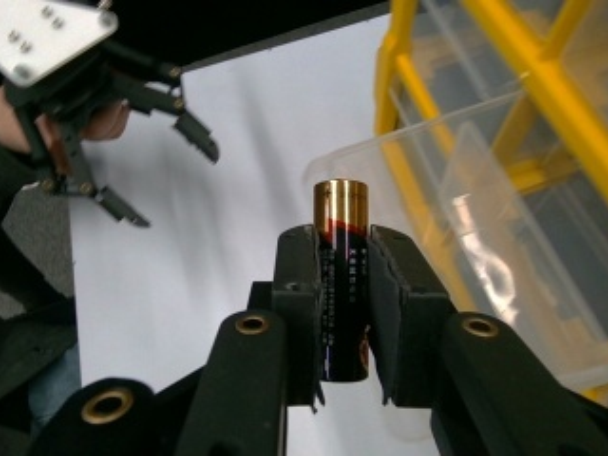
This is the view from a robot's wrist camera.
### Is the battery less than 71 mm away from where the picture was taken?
No

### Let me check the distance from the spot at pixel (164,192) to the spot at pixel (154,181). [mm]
About 18 mm

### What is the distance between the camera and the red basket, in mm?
Not visible

